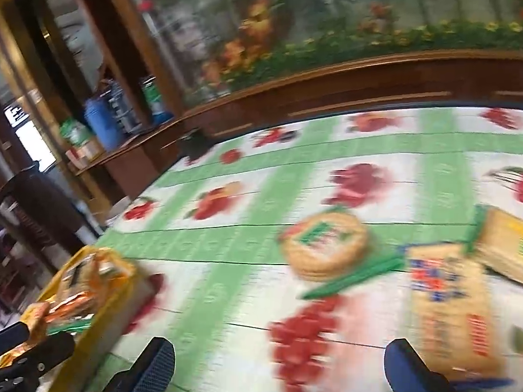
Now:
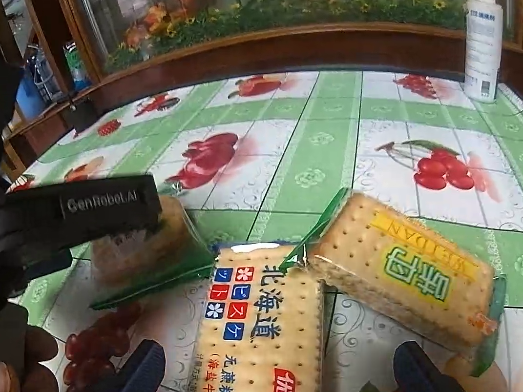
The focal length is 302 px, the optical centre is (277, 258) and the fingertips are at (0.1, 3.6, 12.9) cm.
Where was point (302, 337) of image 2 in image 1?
[482, 297]
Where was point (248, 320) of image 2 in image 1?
[444, 289]
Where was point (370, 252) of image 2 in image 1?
[510, 243]
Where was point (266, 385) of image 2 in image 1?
[467, 326]
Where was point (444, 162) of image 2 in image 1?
out of view
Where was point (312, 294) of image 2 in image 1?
[481, 271]
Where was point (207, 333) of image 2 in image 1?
[417, 300]
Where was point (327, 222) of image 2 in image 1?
[479, 227]
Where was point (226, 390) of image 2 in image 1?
[441, 332]
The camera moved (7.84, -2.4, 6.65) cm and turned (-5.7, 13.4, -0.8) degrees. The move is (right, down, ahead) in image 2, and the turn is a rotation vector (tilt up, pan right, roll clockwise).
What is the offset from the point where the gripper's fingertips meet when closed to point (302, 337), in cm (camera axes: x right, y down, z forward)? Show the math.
Same point in image 1: (482, 297)
Lens distortion: too large to triangulate
Depth by eye ≈ 12.0 cm
Right of the camera = (x − centre x) × depth ÷ focal length = (302 − 277) × 12.0 ÷ 302 = 1.0 cm
Down from the camera = (y − centre y) × depth ÷ focal length = (337 − 258) × 12.0 ÷ 302 = 3.1 cm
Offset = (right, down, depth) − fingertips = (1.0, 3.1, 12.0) − (0.1, 3.6, 12.9) = (0.9, -0.5, -0.9) cm
Would the fingertips close on that exact spot? yes
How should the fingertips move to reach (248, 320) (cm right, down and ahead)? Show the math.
Same point in image 1: (444, 289)
Lens distortion: too large to triangulate
Depth by eye ≈ 12.9 cm
Right of the camera = (x − centre x) × depth ÷ focal length = (248 − 277) × 12.9 ÷ 302 = -1.2 cm
Down from the camera = (y − centre y) × depth ÷ focal length = (320 − 258) × 12.9 ÷ 302 = 2.6 cm
Offset = (right, down, depth) − fingertips = (-1.2, 2.6, 12.9) − (0.1, 3.6, 12.9) = (-1.3, -1.0, 0.0) cm
Would the fingertips close on that exact spot? yes
